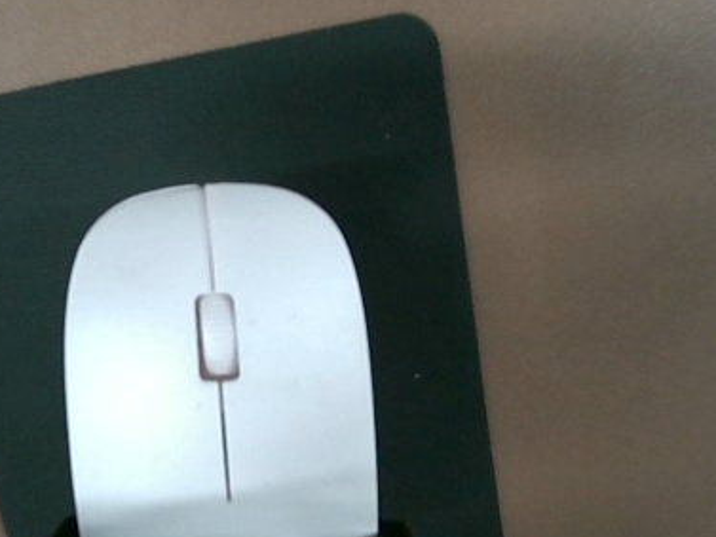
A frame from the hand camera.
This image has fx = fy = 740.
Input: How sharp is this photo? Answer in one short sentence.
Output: The photo is a little soft and grainy.
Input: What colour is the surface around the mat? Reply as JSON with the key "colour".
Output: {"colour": "brown"}
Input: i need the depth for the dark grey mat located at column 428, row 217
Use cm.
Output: around 22.5cm
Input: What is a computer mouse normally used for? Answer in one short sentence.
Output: It is used to move the pointer and click on things on a computer screen.
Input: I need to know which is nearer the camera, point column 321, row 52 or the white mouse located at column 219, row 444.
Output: the white mouse located at column 219, row 444
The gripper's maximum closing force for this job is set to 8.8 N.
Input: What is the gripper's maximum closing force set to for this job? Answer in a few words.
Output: 8.8 N
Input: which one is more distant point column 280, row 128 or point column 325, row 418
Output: point column 280, row 128
